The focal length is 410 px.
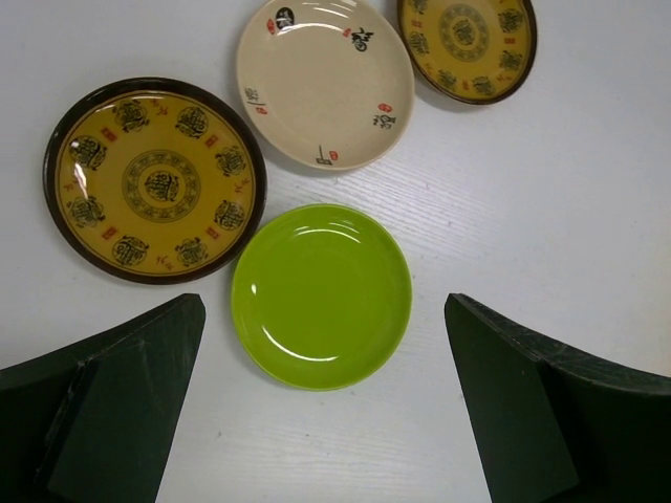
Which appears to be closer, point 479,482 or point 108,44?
point 108,44

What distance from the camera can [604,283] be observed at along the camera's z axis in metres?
0.43

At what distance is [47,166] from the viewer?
0.27 m

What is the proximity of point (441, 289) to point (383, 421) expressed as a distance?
12.9 cm

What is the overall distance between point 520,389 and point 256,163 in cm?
27.0

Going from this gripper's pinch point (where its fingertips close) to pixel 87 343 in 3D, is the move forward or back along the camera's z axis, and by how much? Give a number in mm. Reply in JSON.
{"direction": "back", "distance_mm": 51}

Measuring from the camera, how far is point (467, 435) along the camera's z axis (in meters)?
0.39

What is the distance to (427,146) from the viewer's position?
1.222 ft

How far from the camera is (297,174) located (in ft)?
1.10

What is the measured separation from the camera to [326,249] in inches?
13.44

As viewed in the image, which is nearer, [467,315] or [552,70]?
[467,315]

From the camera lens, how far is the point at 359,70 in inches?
13.72

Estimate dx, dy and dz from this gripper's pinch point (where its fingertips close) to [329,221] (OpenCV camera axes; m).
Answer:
(-0.001, -0.045, 0.188)

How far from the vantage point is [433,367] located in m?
0.37

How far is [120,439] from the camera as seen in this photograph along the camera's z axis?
9.7 cm

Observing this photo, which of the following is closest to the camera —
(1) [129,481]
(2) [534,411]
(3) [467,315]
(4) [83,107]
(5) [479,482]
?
(2) [534,411]

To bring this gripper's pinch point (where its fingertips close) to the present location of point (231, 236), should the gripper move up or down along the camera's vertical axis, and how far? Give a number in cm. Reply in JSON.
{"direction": "up", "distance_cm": 3.2}

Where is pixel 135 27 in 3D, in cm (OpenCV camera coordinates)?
(-15.1, -17.1, 30.2)

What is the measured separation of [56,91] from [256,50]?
147mm

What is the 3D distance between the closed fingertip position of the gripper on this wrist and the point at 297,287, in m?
0.19

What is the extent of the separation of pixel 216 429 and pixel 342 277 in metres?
0.16

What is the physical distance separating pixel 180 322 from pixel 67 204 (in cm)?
21.0

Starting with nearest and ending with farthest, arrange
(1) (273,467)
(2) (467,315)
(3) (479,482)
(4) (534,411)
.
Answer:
1. (4) (534,411)
2. (2) (467,315)
3. (1) (273,467)
4. (3) (479,482)

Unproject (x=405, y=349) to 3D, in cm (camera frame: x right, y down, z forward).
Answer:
(6.0, 8.2, 36.5)

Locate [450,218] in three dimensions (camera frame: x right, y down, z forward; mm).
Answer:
(104, -36, 379)

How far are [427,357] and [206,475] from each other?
20.7 cm
